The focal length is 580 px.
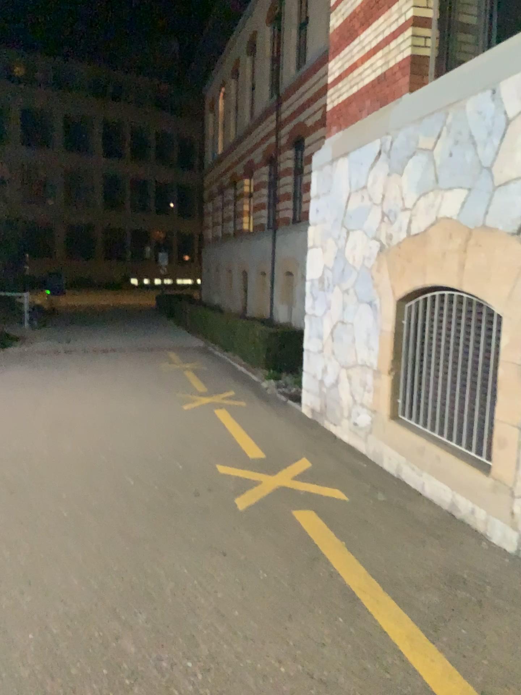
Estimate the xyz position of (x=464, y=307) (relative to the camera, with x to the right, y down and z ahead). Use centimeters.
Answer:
(138, -22, 393)

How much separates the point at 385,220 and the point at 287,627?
3256 millimetres

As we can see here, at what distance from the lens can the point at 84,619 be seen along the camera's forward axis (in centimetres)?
266

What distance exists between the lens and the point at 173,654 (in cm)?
241

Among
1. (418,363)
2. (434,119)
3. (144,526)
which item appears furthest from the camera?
(418,363)

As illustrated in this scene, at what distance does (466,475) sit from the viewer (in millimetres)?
3740

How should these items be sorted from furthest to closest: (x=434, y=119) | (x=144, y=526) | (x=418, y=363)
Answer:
1. (x=418, y=363)
2. (x=434, y=119)
3. (x=144, y=526)

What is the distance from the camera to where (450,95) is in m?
3.84

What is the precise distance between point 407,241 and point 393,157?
0.72 meters

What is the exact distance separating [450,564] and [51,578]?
2.12 m

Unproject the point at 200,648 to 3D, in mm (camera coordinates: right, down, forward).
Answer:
(-246, 1296, 2441)

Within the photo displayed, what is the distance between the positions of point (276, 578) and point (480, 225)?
236 cm

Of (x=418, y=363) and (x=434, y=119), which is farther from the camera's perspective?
(x=418, y=363)

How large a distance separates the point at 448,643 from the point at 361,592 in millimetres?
500

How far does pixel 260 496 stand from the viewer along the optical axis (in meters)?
4.16

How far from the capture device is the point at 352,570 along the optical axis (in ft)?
10.2

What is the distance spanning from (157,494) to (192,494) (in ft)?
0.84

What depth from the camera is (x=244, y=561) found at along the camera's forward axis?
321cm

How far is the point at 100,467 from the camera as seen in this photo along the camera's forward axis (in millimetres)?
4809

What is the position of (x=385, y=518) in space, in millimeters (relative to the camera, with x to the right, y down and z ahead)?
(822, 1165, 3795)

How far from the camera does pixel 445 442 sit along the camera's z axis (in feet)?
13.5
